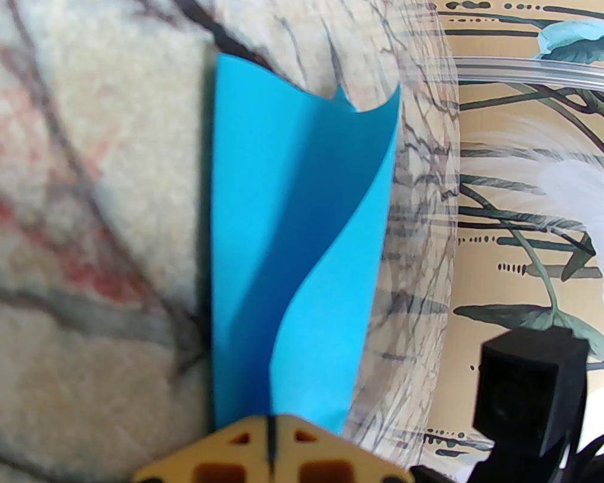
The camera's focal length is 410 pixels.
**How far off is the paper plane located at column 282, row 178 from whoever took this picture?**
9.1 cm or so.

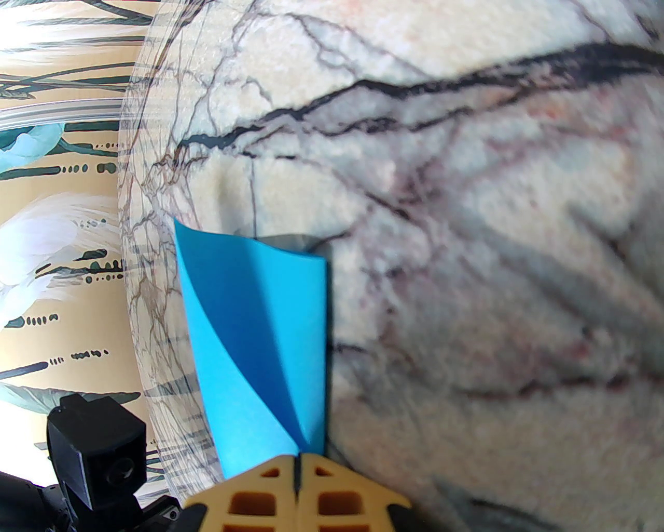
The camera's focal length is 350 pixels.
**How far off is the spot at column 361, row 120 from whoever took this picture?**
6.7 cm or so.

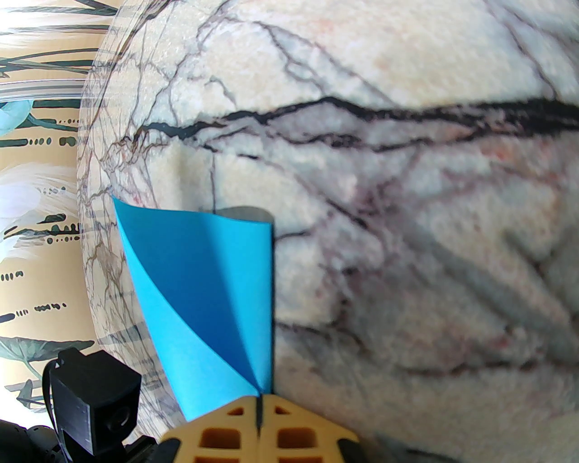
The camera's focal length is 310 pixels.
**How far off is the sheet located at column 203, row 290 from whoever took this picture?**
9.5 cm or so.

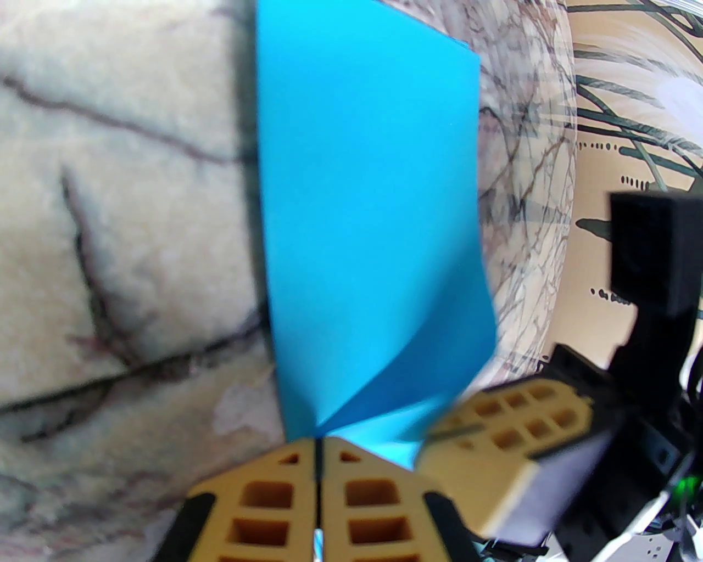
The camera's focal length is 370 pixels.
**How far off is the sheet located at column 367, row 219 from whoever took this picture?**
8.2 cm or so.

